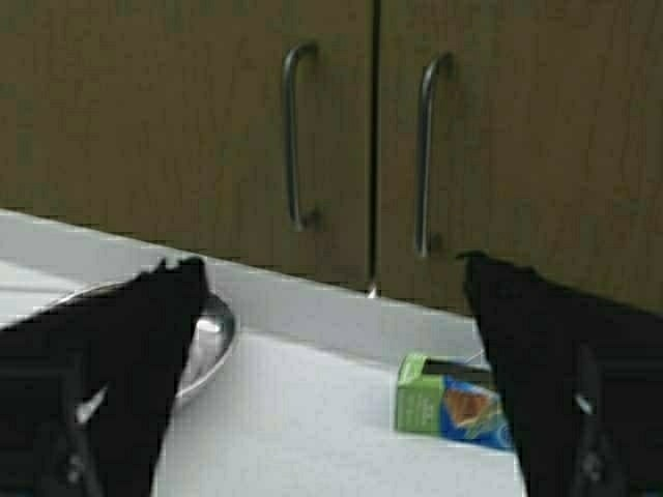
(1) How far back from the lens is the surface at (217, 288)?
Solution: 30.8 inches
